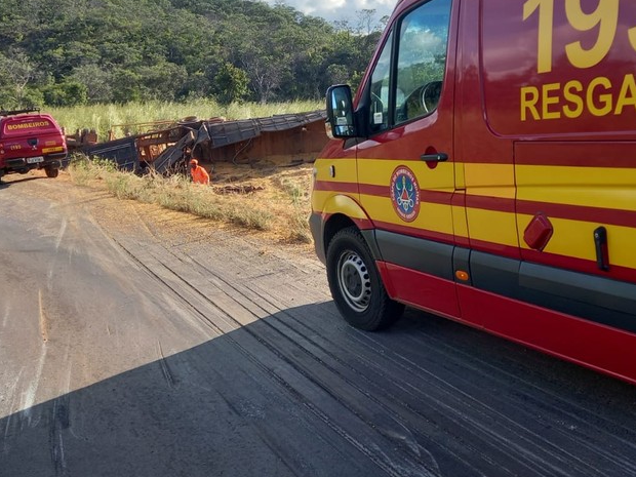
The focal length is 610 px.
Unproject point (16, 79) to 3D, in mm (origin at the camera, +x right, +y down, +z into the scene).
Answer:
(-21216, -11229, 42408)

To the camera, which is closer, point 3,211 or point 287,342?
point 287,342

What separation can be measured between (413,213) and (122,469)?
88.5 inches

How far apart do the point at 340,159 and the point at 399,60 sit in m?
0.95

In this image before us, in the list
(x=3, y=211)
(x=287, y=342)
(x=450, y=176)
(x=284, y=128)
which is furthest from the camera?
(x=284, y=128)

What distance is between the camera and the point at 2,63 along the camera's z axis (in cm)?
4466

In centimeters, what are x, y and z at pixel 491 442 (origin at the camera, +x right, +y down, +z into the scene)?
(89, 104, 317)

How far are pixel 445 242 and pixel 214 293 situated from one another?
2943 millimetres

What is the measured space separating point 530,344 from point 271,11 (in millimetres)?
79937

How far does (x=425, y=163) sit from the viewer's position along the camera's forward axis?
12.3 feet

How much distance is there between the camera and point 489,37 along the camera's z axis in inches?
128

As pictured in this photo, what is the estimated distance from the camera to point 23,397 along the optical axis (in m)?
4.08

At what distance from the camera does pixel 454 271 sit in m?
3.71

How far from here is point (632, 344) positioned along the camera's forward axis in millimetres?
2777

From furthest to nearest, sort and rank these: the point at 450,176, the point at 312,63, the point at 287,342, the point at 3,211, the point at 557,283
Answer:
the point at 312,63, the point at 3,211, the point at 287,342, the point at 450,176, the point at 557,283

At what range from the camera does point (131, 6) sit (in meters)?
66.5

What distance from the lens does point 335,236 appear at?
16.2 ft

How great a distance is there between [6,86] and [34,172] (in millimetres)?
26875

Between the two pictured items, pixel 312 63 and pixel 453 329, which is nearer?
pixel 453 329

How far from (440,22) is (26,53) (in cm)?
5554

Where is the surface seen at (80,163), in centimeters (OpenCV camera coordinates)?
(-659, -209, 1682)

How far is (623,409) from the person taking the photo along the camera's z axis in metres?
3.36

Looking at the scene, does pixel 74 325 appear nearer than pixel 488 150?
No
